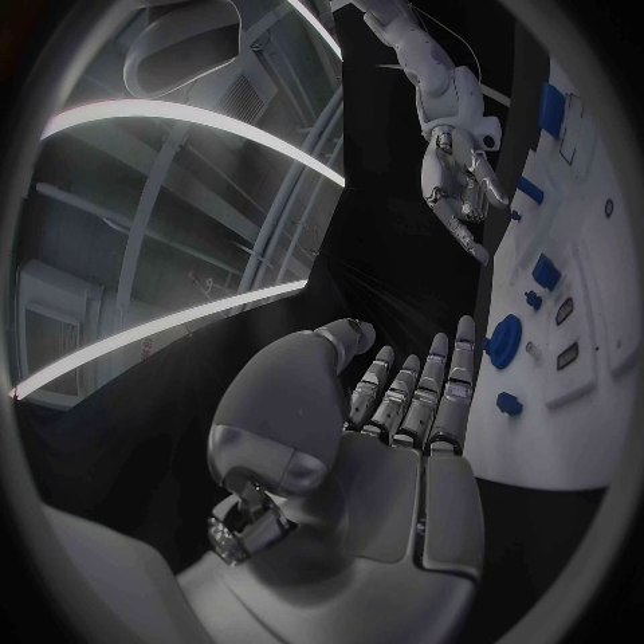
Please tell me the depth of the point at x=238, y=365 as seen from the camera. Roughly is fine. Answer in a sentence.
The estimated depth of the point at x=238, y=365 from the camera is 0.78 m.

